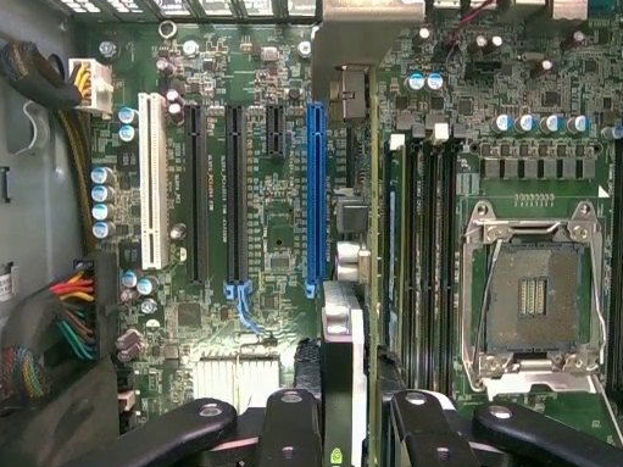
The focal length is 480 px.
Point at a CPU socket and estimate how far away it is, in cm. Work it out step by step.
Position in the image: (532, 316)
Edge pixels: (533, 220), (533, 385)
Span in the image = 385 − 220 = 165 px
Real span ≈ 8.7 cm
Distance = focal length × real span / span in the image = 480 × 8.7 / 165 = 25.3 cm
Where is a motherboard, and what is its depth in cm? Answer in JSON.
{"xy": [532, 194], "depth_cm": 25.3}
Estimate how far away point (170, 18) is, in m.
0.240
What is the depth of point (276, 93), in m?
0.246
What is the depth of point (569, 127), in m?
0.250
